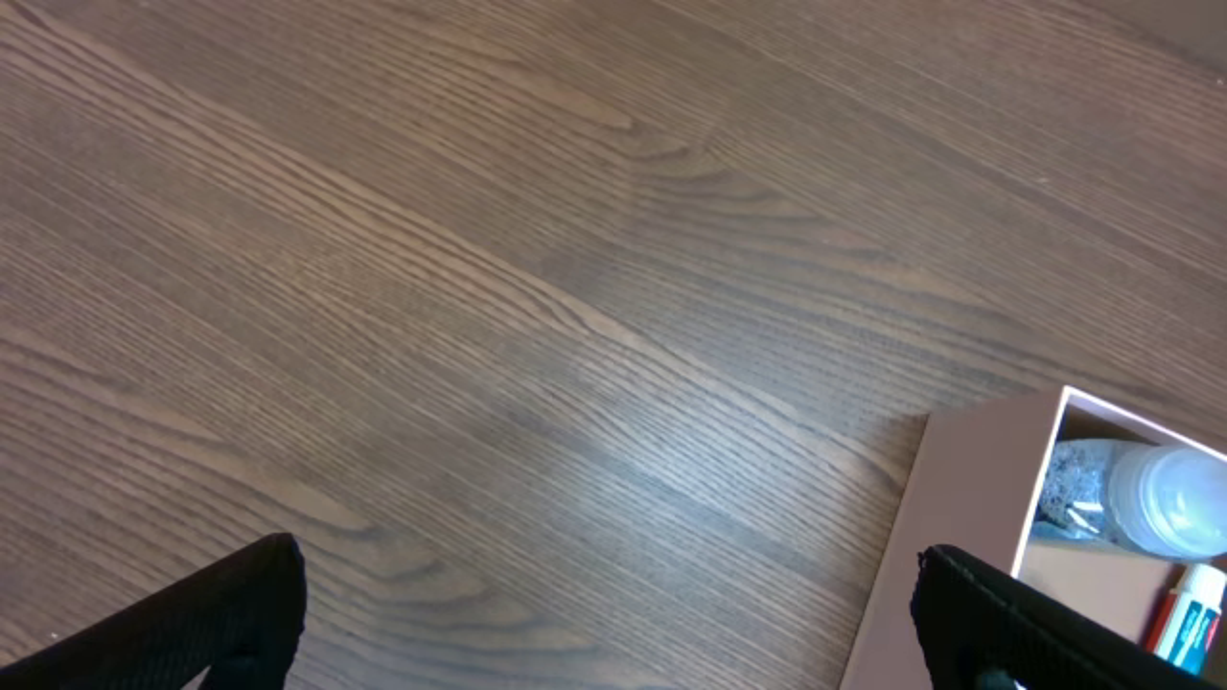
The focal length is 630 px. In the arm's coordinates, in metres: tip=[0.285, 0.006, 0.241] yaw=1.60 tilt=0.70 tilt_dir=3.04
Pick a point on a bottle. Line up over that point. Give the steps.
Bottle: pixel (1132, 495)
Going straight down, the gripper lands at: (564, 518)
Gap right in the picture ≈ 0.217 m
Gap up in the picture ≈ 0.013 m
Picture right, in the arm's axes = (cos(yaw), sin(yaw)) = (cos(1.60), sin(1.60)) = (-0.029, 1.000)
Picture up, in the arm's axes = (-sin(yaw), cos(yaw)) = (-1.000, -0.029)
Move = gap right × picture right + gap up × picture up = 0.217 × (-0.029, 1.000) + 0.013 × (-1.000, -0.029) = (-0.019, 0.217) m
Goal = tip + move = (0.285, 0.006) + (-0.019, 0.217) = (0.266, 0.223) m
Length of the move = √((-0.019)² + 0.217²) = 0.218 m
Already lined up (within 0.02 m)? 0.218 ≥ 0.02, so no
